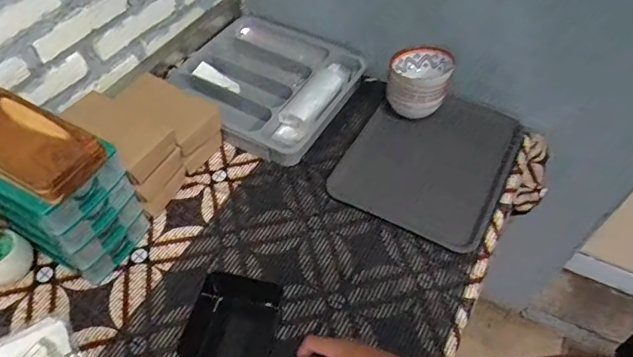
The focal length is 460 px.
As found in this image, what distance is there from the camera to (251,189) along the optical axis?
2.894 ft

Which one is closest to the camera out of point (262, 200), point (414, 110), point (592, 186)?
point (262, 200)

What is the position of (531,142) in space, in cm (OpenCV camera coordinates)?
(45.9, -7.6, 99.0)

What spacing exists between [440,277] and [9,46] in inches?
30.18

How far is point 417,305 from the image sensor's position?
0.730 meters

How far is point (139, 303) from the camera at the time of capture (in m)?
0.735

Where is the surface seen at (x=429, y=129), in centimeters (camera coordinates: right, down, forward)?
(24.4, -10.7, 100.3)

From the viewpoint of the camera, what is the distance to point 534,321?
1653 millimetres

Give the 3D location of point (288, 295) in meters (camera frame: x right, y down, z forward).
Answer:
(-0.045, 0.185, 0.732)

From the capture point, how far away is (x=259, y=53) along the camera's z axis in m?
1.077

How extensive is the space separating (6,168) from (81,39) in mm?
331

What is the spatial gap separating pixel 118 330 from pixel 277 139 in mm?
444

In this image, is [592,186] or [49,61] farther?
[592,186]

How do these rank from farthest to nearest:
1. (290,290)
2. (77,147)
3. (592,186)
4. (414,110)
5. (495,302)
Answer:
1. (495,302)
2. (592,186)
3. (414,110)
4. (290,290)
5. (77,147)

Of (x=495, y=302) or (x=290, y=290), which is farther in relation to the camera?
(x=495, y=302)

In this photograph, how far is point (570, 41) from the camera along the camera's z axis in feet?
3.181

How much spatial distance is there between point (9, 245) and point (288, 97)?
0.564 meters

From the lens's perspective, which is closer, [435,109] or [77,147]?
[77,147]

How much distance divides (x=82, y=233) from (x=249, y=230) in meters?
0.267

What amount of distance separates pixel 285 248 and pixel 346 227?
0.115 meters

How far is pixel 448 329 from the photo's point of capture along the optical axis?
0.707 metres

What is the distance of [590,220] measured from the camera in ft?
4.173

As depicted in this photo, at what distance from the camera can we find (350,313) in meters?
0.718
